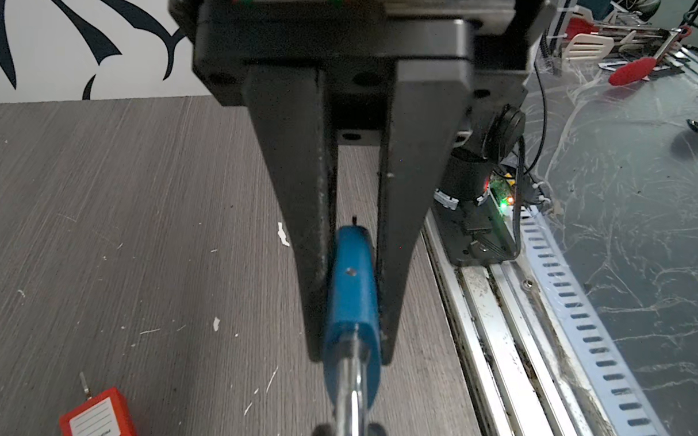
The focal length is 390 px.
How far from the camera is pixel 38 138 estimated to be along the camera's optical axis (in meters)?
0.521

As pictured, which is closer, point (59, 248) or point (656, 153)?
point (59, 248)

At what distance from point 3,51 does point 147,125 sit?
0.269 metres

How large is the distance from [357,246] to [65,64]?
0.715 m

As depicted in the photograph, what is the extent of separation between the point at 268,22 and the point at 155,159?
18.13 inches

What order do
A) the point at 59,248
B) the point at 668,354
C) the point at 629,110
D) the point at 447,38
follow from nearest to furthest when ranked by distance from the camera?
1. the point at 447,38
2. the point at 668,354
3. the point at 59,248
4. the point at 629,110

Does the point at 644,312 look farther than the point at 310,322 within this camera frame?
Yes

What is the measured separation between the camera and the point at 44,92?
0.636 metres

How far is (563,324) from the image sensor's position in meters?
0.348

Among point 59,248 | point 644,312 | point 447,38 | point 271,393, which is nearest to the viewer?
point 447,38

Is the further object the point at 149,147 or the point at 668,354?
the point at 149,147

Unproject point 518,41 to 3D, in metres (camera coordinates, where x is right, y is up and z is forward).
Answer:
(0.048, 0.047, 0.111)

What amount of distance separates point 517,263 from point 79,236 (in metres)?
0.460

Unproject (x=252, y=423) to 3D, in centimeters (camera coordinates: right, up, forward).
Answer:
(-7.4, -14.7, 28.9)

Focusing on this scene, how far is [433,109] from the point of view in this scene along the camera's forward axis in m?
0.098

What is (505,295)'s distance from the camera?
14.55 inches

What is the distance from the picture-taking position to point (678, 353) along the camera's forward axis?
33.1 centimetres

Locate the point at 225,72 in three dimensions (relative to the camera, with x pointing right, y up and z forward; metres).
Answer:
(-0.033, 0.036, 0.104)

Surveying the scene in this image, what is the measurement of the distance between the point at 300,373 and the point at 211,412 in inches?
2.88

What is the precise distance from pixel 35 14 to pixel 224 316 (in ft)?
1.765

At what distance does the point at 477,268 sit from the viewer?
15.39 inches

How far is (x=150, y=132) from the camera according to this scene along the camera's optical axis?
0.537 meters

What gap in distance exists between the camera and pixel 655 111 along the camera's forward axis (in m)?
0.584
